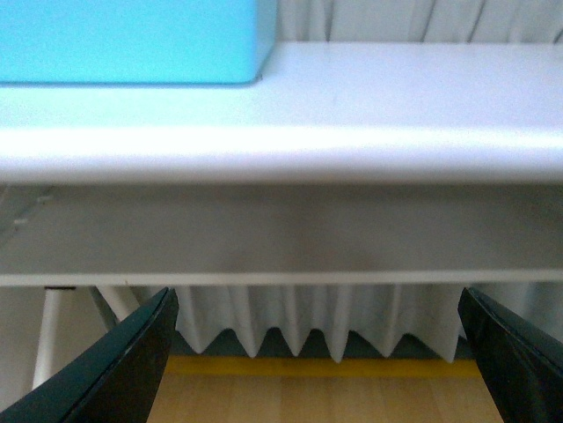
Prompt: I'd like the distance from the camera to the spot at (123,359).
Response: Roughly 72 millimetres.

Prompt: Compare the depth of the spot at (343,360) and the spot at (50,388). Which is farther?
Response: The spot at (343,360).

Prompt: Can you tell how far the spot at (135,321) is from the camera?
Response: Roughly 82 millimetres.

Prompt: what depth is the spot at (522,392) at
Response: Roughly 77 millimetres.

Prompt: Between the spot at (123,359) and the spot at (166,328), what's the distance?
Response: Roughly 20 millimetres.

